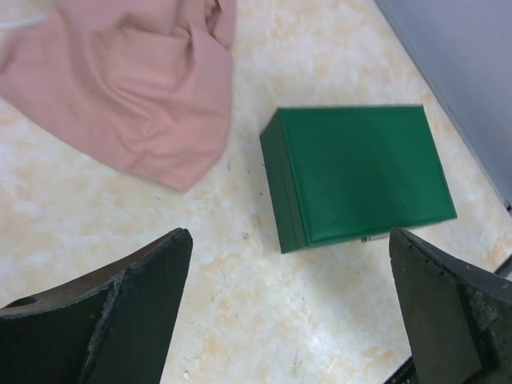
In the pointing direction, the distance still to close between the jaws and the green wooden compartment box seen at (357, 179) is 204 mm.
To reach the green wooden compartment box seen at (357, 179), the hand has to go right.
